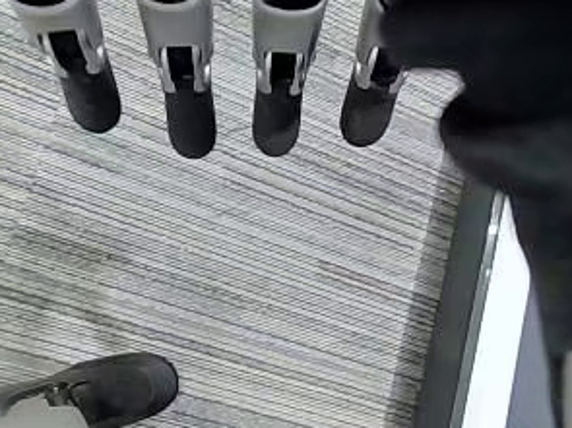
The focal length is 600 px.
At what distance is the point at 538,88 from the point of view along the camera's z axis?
63mm

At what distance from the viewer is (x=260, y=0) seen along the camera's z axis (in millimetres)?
158

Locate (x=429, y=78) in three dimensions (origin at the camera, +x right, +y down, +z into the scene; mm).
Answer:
(161, -152, 713)

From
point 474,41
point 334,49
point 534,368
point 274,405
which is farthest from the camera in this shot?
point 334,49

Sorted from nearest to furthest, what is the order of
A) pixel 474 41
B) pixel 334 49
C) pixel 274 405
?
1. pixel 474 41
2. pixel 274 405
3. pixel 334 49

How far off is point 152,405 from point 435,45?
518 millimetres

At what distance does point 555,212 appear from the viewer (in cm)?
6.6

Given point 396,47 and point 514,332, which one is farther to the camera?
point 514,332

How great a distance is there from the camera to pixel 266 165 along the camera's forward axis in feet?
2.064

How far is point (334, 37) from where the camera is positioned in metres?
0.680

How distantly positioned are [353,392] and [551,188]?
591mm

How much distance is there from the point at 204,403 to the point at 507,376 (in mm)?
275

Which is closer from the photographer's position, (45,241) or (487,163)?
(487,163)

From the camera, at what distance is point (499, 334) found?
0.529m

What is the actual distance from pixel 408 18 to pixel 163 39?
11.4 centimetres

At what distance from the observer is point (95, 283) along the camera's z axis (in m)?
0.554

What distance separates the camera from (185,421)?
1.840 ft

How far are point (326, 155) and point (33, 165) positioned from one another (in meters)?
0.293

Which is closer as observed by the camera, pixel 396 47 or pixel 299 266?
pixel 396 47

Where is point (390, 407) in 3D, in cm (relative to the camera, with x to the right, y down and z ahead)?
(11.0, 20.5, 63.2)

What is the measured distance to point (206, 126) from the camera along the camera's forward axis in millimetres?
215

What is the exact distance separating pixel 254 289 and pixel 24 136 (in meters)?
0.260

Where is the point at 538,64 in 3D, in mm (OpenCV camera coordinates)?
(25, -15, 63)
